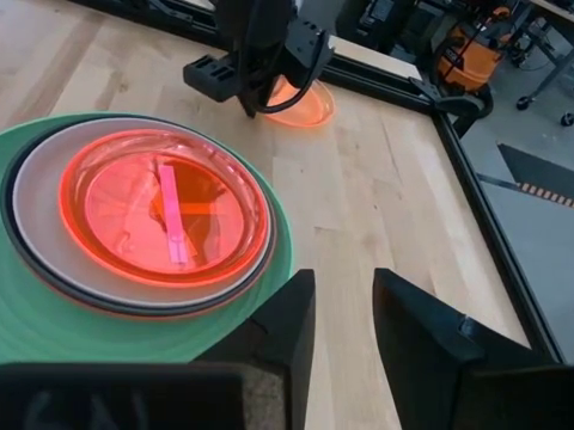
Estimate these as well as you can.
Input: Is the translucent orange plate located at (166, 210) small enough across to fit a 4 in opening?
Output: no
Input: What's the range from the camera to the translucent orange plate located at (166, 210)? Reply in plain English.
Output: Relative to the camera, the translucent orange plate located at (166, 210) sits at a depth of 308 mm.
